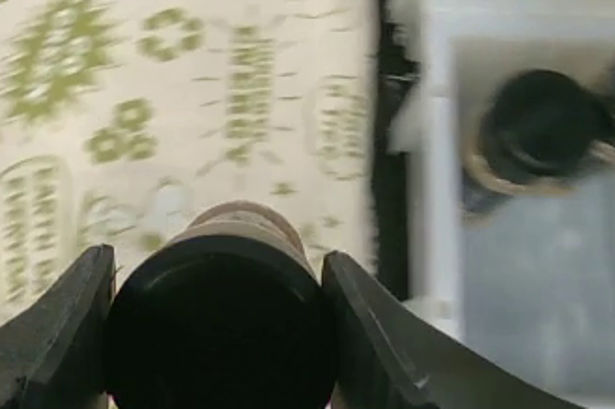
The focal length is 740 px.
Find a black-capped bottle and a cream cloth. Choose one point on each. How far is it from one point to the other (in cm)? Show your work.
Black-capped bottle: at (219, 352), depth ≈ 12.6 cm
Cream cloth: at (152, 19), depth ≈ 35.9 cm
Offset across the image ≈ 11.3 cm
Depth offset = 35.9 − 12.6 = 23.3 cm
Straight-line distance = √(offset across the image² + depth offset²) = √(11.3² + 23.3²) = 25.9 cm
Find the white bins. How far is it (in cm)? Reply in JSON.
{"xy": [432, 112], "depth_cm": 29.7}
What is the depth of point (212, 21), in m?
0.36
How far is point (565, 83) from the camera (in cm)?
26.8
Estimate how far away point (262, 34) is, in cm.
35.3
